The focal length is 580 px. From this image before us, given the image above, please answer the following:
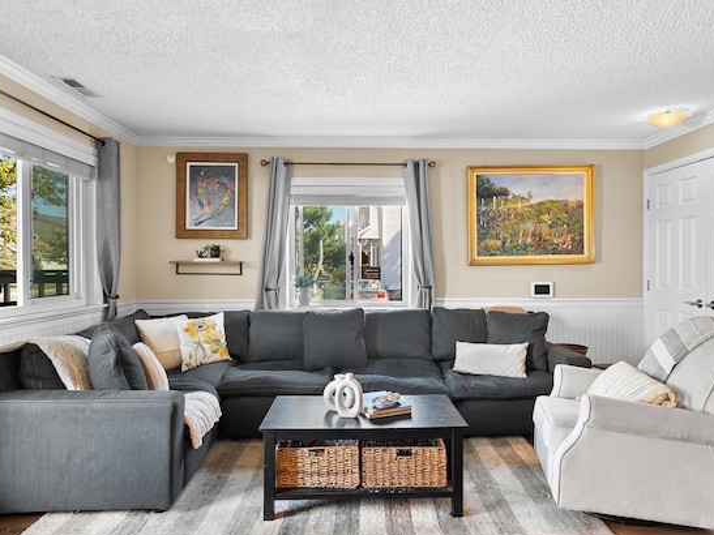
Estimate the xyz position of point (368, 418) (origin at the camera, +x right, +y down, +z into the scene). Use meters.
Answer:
(0.06, 0.78, 2.99)

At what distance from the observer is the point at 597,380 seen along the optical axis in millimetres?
3292

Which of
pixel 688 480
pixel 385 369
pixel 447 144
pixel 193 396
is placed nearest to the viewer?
pixel 688 480

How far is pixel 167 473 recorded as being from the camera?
2900mm

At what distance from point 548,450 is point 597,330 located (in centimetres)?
289

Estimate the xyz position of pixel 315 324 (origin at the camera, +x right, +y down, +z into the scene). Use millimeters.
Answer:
(-337, 459, 4678)

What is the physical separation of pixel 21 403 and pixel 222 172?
120 inches

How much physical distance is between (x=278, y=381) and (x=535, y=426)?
1.74 meters

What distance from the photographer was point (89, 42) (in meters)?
3.09

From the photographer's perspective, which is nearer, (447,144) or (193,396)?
(193,396)

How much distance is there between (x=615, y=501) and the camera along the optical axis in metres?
2.68

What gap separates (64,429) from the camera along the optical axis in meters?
2.89

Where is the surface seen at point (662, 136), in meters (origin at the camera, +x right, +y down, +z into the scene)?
(2.75, -1.18, 5.17)

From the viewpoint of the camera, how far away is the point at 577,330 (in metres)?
5.55

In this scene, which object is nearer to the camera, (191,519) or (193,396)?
(191,519)

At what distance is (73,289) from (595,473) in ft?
12.8

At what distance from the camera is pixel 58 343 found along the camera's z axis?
10.8ft

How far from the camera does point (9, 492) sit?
9.37 ft

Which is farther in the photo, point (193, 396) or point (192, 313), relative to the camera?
point (192, 313)

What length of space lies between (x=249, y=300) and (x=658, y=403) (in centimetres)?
370

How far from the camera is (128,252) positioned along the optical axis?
5361 millimetres

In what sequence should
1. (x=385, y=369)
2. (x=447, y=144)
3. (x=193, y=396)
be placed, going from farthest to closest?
1. (x=447, y=144)
2. (x=385, y=369)
3. (x=193, y=396)

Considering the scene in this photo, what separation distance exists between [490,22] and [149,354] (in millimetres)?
2711
